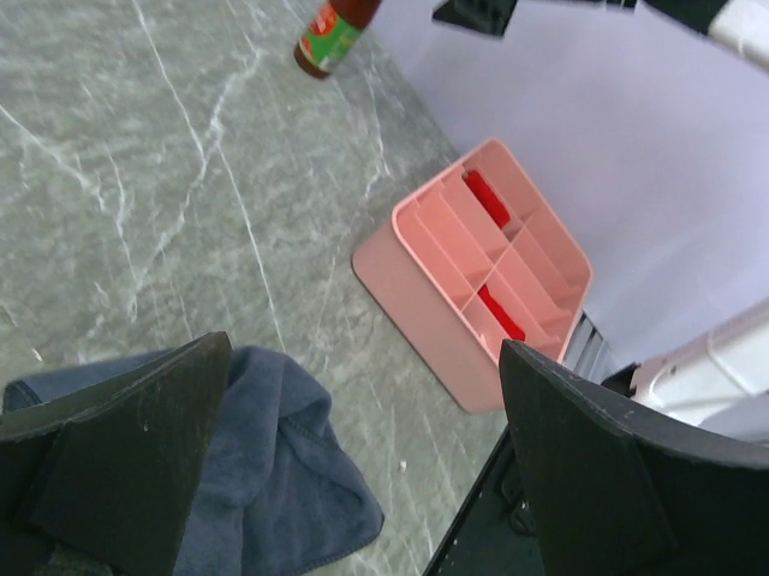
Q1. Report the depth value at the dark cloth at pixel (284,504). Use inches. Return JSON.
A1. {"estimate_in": 13.1}

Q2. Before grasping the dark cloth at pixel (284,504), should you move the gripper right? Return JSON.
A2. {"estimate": false}

